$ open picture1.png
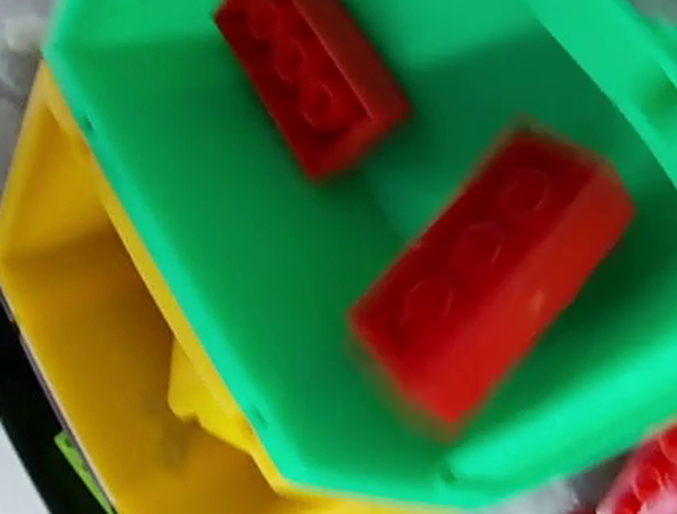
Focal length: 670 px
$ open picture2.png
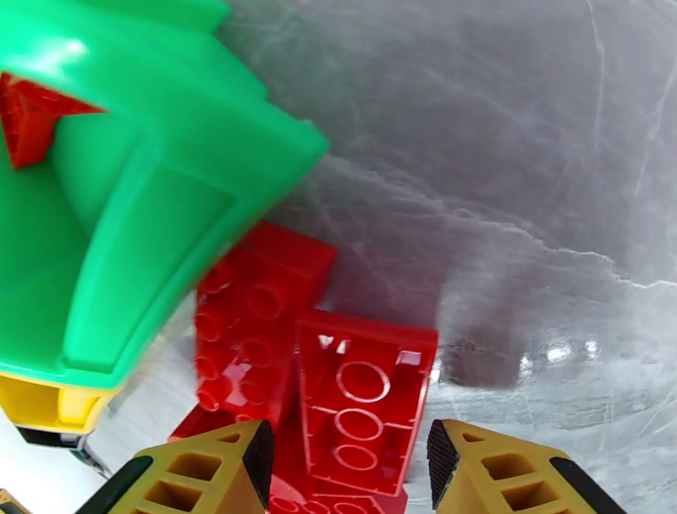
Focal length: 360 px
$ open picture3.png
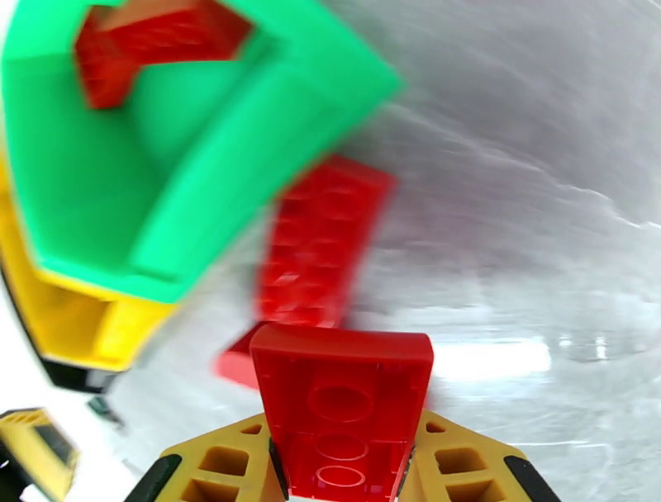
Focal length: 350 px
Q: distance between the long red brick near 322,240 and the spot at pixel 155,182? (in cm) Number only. 9.3
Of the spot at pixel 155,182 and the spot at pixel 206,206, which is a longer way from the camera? spot at pixel 155,182
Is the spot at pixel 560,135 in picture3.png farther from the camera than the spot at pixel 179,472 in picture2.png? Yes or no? Yes.
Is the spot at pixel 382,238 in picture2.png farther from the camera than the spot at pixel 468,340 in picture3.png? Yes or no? No.
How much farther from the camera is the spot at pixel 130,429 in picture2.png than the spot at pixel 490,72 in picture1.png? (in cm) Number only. 2.7
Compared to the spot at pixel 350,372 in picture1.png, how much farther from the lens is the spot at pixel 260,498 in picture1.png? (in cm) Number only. 9.8
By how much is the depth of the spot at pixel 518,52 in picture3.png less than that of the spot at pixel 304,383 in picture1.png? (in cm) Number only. 7.6
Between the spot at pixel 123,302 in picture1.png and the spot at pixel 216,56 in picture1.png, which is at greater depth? spot at pixel 123,302 in picture1.png
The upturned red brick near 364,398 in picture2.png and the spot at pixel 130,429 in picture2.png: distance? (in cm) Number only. 22.1
